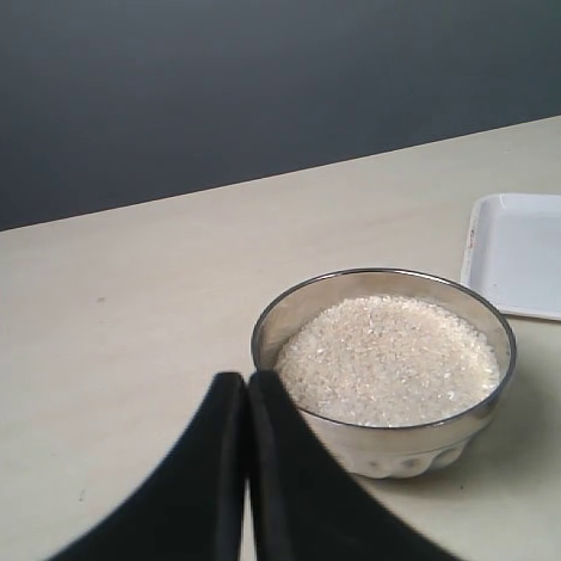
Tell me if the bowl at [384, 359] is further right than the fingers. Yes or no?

yes

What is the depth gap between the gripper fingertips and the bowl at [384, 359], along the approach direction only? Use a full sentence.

Projected onto the approach axis, the distance from the fingertips to the bowl at [384, 359] comes to 8.8 in.

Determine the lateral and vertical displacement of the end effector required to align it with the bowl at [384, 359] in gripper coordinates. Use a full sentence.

The sideways and vertical offset from the gripper's axis to the bowl at [384, 359] is 3.5 in to the right and 4.6 in down.

